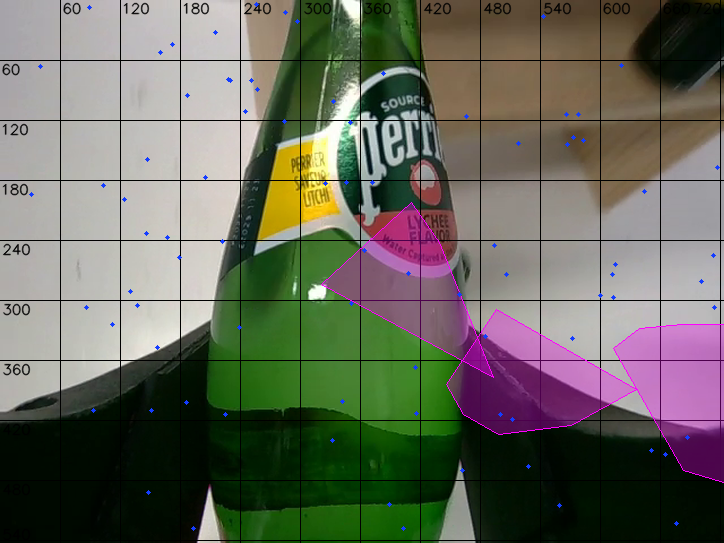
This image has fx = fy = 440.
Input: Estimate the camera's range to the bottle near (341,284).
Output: Approximately 3.6 inches
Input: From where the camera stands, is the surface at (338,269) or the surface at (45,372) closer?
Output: The surface at (338,269)
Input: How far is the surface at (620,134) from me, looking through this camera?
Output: Approximately 19.3 inches
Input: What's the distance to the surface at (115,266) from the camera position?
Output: Approximately 17.1 inches
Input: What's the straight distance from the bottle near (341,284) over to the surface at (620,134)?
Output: Approximately 20.6 inches
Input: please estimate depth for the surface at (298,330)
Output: Approximately 3.6 inches
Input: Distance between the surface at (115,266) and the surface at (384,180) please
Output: Approximately 16.6 inches
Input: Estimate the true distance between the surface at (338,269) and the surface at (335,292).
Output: Approximately 0.2 inches
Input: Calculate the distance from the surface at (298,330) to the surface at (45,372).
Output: Approximately 16.3 inches
